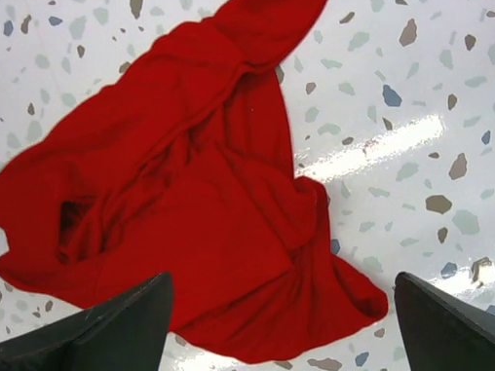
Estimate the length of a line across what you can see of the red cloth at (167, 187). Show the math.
Real size ≈ 27.0 cm
Endpoints: (141, 56), (199, 345)
Size in the image = √((199 − 141)² + (345 − 56)²) = 295 px
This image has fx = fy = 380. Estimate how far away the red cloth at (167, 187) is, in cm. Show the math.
Depth = focal length × real size ÷ size in the image = 380 × 27.0 ÷ 295 = 34.8 cm
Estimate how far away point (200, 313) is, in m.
0.327
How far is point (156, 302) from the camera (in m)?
0.132
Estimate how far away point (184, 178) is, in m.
0.333
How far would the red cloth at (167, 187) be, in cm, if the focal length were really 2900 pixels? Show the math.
Depth = focal length × real size ÷ size in the image = 2900 × 27.0 ÷ 295 = 265.4 cm
